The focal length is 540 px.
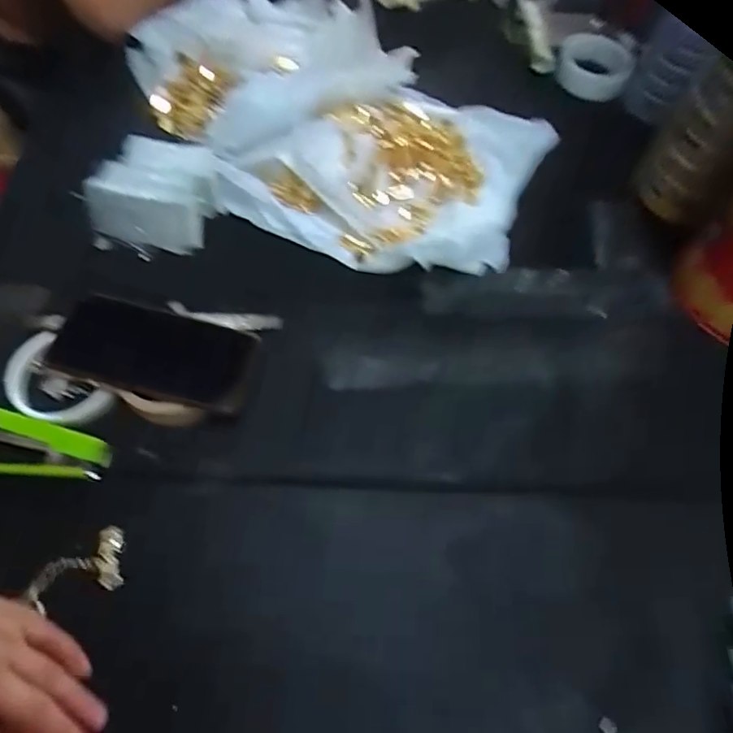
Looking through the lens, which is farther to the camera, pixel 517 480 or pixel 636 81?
pixel 636 81

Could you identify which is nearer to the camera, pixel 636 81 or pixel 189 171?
pixel 189 171

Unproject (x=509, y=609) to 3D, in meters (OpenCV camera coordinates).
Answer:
(0.121, 0.207, 0.458)

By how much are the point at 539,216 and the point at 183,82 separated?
1.461 feet

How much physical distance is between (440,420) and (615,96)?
1.637 ft

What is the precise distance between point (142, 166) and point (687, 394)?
572 millimetres

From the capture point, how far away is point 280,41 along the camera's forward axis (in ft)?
2.153

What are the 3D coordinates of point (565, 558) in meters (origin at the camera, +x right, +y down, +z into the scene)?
(0.169, 0.163, 0.458)

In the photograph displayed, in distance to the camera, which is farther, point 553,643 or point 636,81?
point 636,81

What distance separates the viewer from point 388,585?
455 mm

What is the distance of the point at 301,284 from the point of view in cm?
55.3

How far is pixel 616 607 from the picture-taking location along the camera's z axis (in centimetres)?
45.4

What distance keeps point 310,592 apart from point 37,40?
769mm

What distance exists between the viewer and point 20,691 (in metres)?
0.347

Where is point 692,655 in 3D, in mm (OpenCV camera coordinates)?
(266, 236, 440)

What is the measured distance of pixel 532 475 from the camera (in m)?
0.460

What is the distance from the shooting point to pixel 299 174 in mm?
558

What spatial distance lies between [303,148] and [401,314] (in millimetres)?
211

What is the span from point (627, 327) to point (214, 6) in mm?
600

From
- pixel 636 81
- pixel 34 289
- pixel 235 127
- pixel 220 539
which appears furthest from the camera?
pixel 636 81

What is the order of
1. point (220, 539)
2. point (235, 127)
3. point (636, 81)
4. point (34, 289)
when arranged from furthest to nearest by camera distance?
1. point (636, 81)
2. point (235, 127)
3. point (34, 289)
4. point (220, 539)

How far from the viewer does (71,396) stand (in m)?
0.469

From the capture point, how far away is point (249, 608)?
44.6 centimetres
